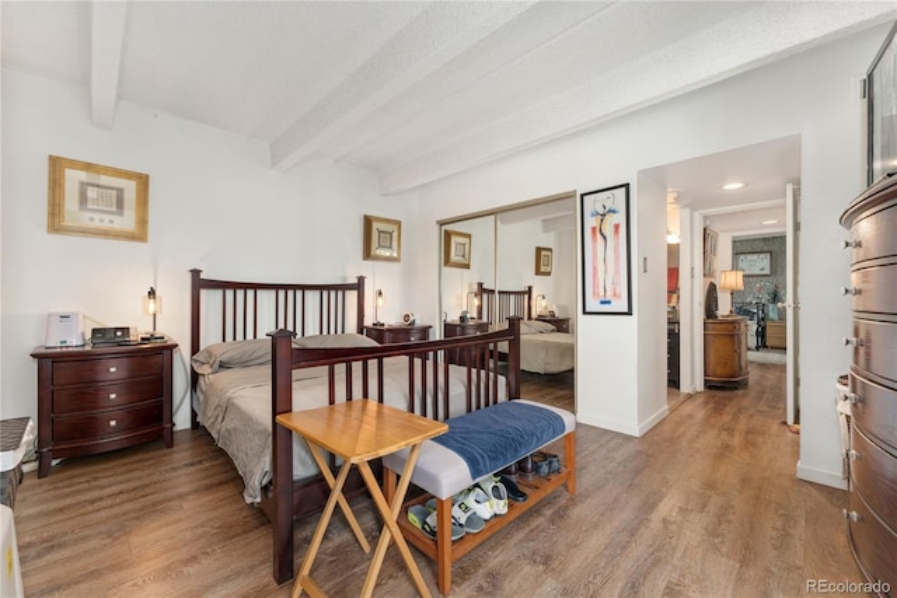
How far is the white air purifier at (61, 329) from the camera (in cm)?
253.7
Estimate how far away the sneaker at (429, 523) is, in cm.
166.8
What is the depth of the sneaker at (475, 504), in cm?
172.2
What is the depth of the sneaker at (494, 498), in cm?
177.8
